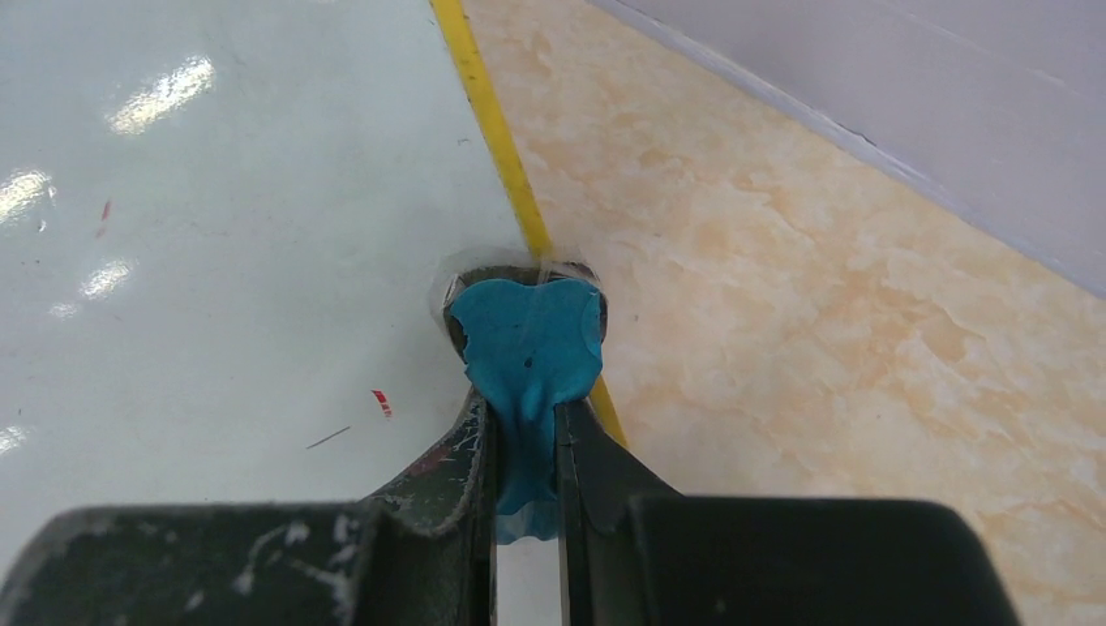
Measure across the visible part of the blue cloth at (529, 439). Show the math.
Actual size ≈ 5.3 cm
Edges: (525, 286), (532, 535)
Size in the image = √((532 - 525)² + (535 - 286)²) = 249 px
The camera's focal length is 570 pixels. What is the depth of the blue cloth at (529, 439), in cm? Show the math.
Distance = focal length × actual size / size in the image = 570 × 5.3 / 249 = 12.1 cm
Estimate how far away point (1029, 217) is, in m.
0.324
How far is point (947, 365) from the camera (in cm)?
30.5
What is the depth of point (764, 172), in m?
0.364
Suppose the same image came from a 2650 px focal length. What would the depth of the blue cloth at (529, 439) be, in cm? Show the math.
Distance = focal length × actual size / size in the image = 2650 × 5.3 / 249 = 56.4 cm
